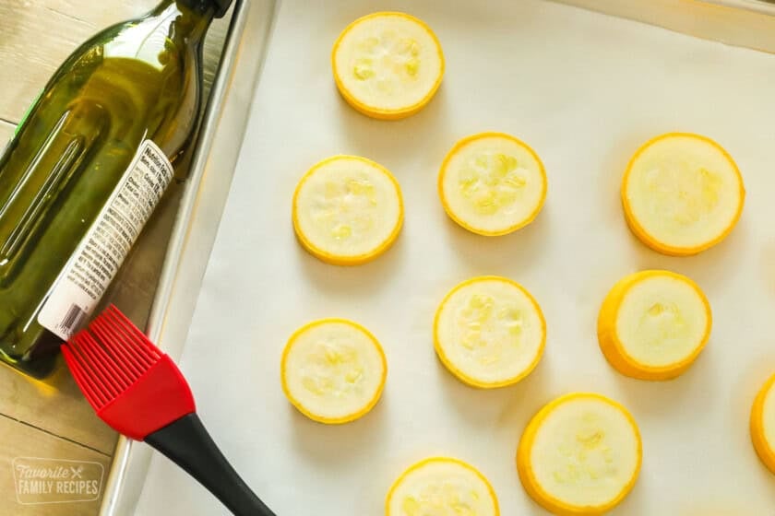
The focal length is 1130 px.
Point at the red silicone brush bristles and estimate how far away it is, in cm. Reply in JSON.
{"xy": [126, 376], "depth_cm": 44.6}
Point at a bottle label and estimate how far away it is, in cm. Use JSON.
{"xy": [106, 241], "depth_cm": 44.4}
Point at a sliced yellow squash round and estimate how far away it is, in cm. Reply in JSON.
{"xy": [682, 193], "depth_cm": 48.5}
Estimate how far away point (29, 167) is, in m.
0.45
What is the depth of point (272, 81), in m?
0.49
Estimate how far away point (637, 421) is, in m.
0.48
